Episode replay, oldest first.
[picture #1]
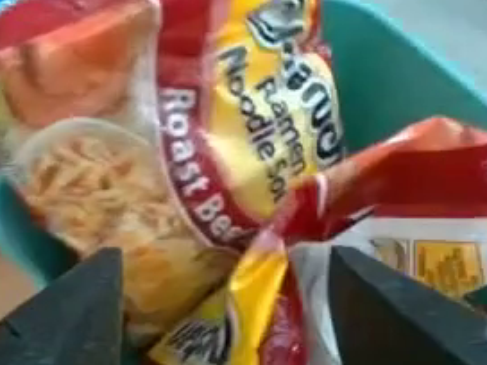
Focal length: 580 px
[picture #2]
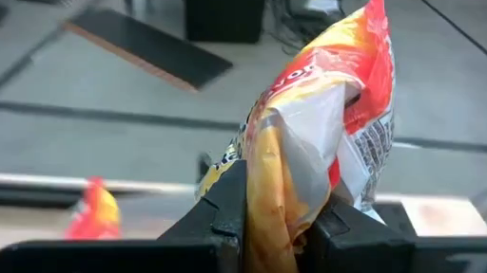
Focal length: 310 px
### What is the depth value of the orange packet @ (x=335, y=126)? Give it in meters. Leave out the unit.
0.079

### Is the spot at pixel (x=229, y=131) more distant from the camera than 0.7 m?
Yes.

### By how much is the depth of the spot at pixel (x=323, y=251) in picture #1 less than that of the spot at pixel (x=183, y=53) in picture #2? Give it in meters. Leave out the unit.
2.137

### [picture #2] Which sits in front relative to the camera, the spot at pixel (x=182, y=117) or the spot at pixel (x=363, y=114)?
spot at pixel (x=363, y=114)

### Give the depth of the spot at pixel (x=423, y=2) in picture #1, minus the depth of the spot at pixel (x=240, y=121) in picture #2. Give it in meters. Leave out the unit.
-0.319

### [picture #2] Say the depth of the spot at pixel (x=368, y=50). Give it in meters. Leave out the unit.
0.099

